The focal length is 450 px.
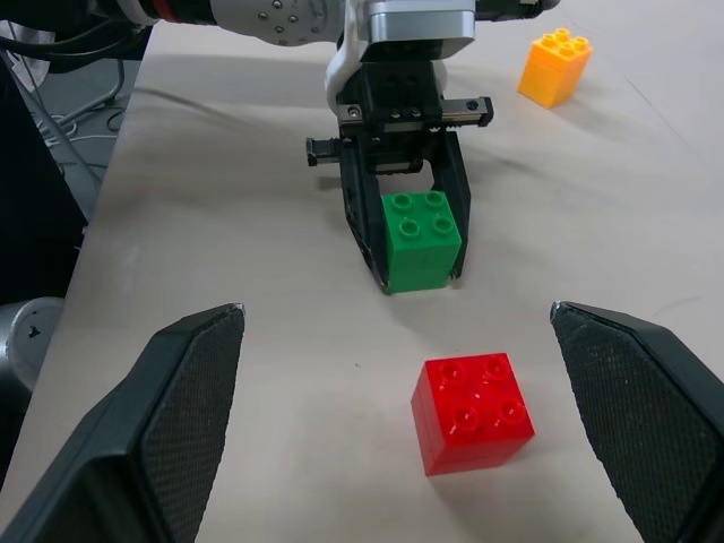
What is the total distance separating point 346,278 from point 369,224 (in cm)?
3.1

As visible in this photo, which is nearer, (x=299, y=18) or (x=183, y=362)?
(x=183, y=362)

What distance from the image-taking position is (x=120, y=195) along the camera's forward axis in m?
0.252

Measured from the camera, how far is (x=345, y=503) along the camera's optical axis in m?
0.159

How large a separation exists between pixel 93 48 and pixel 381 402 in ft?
0.901

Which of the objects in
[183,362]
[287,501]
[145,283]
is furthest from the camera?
[145,283]

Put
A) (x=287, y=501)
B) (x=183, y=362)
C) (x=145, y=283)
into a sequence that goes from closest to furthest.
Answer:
(x=183, y=362), (x=287, y=501), (x=145, y=283)

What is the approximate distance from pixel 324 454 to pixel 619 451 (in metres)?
0.114

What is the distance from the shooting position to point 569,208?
0.258 metres

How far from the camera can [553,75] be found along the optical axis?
30.3cm

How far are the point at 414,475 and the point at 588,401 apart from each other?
0.097 metres

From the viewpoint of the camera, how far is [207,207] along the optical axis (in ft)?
0.805

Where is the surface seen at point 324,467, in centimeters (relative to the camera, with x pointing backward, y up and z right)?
(-16.6, -7.3, -1.2)

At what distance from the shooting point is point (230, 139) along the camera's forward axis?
0.282 m

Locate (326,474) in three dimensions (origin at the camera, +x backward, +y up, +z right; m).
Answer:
(-0.165, -0.075, -0.011)

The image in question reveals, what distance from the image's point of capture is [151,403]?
0.202 feet

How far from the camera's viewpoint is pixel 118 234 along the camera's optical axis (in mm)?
235

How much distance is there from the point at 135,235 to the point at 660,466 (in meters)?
0.238

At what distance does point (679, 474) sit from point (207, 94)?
32.7 centimetres

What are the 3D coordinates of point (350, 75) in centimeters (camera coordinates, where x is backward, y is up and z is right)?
(-20.9, 9.3, -0.3)

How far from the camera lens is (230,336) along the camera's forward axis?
9.3cm

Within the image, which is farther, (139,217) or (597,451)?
(139,217)

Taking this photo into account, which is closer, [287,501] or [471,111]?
[287,501]
